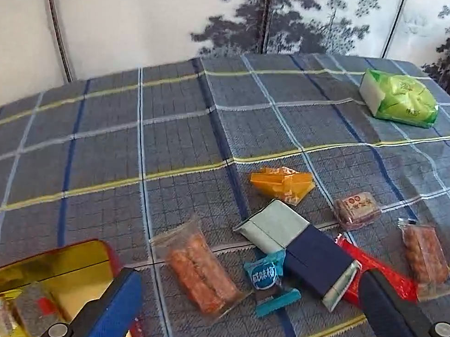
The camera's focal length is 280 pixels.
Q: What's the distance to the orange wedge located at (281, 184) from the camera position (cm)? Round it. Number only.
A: 29
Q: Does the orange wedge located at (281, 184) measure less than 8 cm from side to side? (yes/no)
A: Yes
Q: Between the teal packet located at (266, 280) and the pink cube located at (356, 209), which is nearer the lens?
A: teal packet
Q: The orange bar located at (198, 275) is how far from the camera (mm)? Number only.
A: 235
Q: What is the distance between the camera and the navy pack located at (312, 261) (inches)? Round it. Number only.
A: 10
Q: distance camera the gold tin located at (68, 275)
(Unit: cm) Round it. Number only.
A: 23
